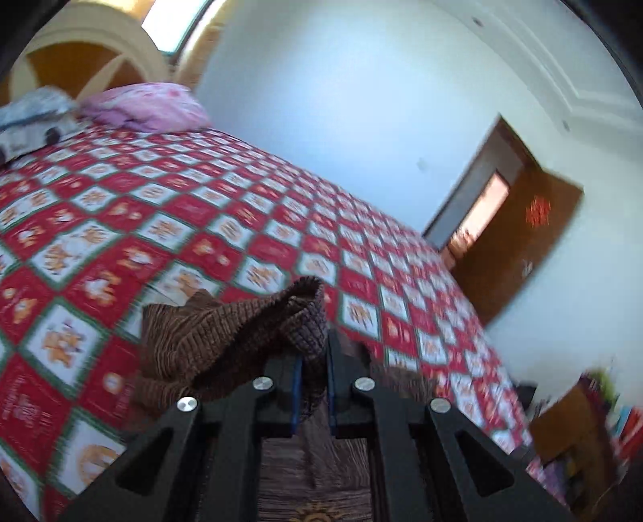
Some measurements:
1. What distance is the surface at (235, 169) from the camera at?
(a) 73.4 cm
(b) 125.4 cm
a
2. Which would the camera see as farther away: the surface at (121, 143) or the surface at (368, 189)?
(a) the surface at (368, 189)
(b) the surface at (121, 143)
a
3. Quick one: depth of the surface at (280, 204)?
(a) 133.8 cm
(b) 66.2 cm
b
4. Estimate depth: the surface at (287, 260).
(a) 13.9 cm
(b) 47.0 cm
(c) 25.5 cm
b
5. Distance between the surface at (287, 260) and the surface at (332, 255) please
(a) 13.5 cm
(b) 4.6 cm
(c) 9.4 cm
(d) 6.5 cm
a
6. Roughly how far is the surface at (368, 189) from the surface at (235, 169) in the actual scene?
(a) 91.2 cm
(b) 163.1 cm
b
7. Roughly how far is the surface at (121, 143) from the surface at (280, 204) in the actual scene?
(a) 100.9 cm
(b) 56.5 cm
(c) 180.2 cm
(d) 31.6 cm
b
